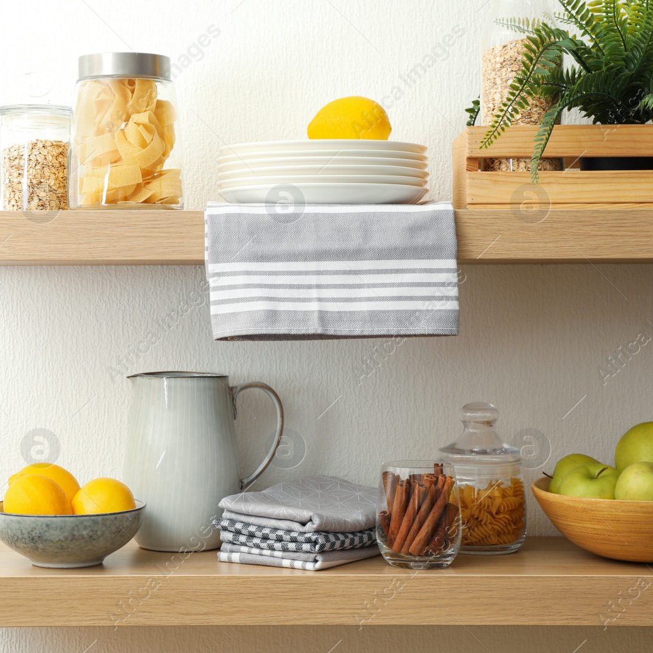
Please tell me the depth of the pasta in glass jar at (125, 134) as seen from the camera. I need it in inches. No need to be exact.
54 in
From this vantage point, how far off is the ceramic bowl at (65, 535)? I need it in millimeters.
1312 mm
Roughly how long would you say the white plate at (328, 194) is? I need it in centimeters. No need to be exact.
21 cm
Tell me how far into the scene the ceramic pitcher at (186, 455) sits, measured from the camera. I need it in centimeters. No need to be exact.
141 cm
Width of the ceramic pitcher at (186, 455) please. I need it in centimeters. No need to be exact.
15 cm
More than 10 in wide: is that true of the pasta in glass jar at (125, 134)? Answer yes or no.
No
